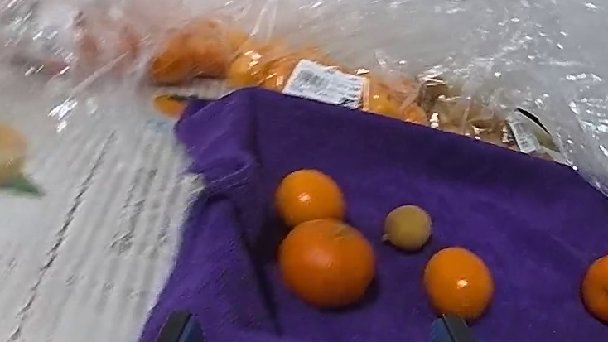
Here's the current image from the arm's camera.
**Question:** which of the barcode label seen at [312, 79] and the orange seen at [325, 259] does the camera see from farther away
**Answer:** I'd go with the barcode label.

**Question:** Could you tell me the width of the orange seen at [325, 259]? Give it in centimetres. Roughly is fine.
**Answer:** Close to 4 centimetres.

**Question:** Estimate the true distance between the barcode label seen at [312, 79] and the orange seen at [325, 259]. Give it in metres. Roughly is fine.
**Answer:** Approximately 0.22 metres.

